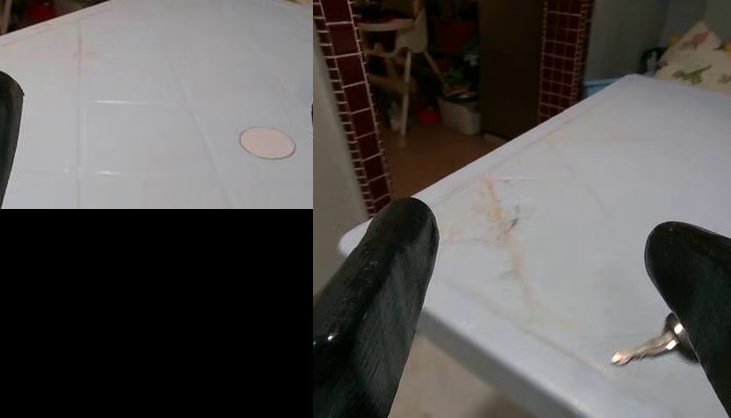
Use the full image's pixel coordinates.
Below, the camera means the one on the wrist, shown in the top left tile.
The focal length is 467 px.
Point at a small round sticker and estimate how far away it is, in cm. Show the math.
Position in the image: (267, 143)
Edge pixels: (240, 143), (295, 143)
Apparent size = 295 - 240 = 55 px
True size ~ 5.0 cm
Depth = focal length * true size / apparent size = 467 * 5.0 / 55 = 42.5 cm
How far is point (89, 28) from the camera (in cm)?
67.5
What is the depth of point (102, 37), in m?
0.642
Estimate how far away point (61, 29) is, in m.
0.668
